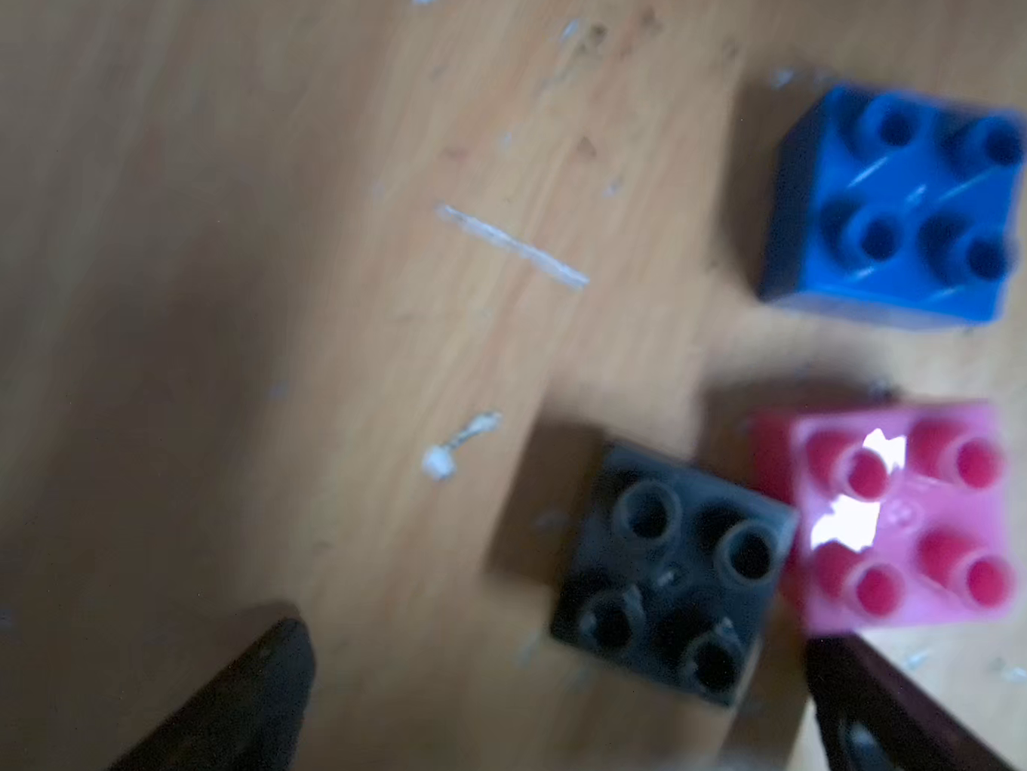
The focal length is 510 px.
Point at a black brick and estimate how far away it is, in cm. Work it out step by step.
Location: (668, 571)
Edge pixels: (574, 542), (771, 608)
Span in the image = √((771 - 574)² + (608 - 542)²) = 208 px
Real span ≈ 3.1 cm
Distance from the camera = focal length · real span / span in the image = 510 · 3.1 / 208 = 7.6 cm
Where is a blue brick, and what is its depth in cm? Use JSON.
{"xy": [894, 203], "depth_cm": 8.0}
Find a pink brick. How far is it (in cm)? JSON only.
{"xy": [904, 516], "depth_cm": 8.0}
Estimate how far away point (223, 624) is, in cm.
9.6
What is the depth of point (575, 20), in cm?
9.9
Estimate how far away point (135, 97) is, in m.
0.099
